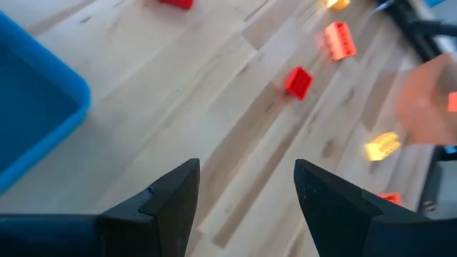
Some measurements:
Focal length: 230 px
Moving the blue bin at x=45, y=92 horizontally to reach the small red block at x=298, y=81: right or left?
Right.

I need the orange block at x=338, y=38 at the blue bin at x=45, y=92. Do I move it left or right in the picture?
Left.

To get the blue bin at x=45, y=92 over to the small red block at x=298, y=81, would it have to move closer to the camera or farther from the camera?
Farther.

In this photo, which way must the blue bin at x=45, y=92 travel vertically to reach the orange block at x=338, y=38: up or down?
Up.

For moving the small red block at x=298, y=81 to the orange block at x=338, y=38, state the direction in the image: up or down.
Up.

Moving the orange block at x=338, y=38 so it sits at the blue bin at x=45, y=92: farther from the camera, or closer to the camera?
Closer.

